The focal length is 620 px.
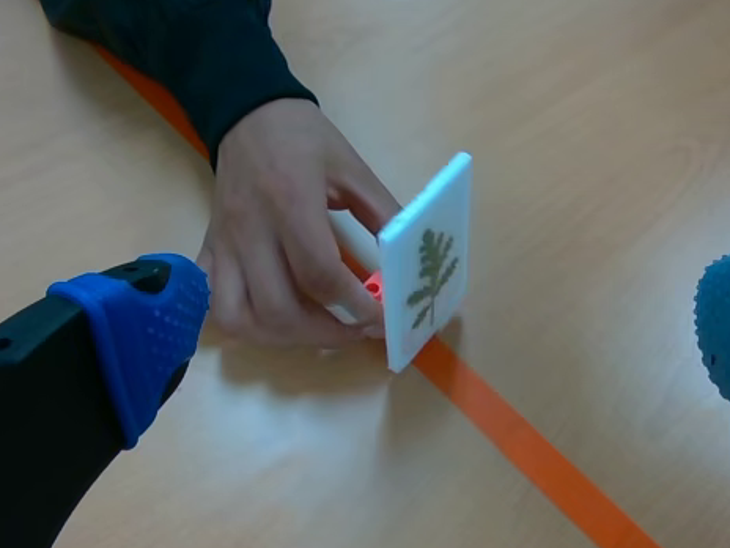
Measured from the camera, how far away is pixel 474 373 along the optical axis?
0.30 metres

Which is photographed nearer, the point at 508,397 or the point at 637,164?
the point at 508,397

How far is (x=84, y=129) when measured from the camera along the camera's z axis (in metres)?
0.37

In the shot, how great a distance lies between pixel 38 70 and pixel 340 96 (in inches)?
7.52

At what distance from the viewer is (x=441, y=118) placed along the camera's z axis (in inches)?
15.44

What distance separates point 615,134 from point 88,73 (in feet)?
1.13

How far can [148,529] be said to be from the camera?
9.93 inches

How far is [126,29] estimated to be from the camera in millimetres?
353

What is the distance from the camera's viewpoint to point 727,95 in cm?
43.1

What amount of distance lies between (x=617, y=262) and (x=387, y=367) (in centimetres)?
14.3

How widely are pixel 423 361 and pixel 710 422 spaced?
0.461 ft

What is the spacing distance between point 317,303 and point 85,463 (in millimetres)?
193

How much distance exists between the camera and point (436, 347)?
30.3cm

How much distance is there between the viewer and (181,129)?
1.232 ft

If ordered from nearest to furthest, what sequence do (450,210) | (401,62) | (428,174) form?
(450,210) → (428,174) → (401,62)

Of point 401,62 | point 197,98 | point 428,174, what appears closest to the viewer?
point 197,98

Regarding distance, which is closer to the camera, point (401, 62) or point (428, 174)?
point (428, 174)

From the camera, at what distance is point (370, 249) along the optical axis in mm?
336

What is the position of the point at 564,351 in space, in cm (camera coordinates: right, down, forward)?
(10.0, 3.9, 30.6)

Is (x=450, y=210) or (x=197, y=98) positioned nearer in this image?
(x=450, y=210)

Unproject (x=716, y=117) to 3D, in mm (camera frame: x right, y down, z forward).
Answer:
(249, -111, 417)

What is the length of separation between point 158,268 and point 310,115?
0.21 metres

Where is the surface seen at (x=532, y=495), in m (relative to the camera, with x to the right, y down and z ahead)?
(0.073, 0.096, 0.266)
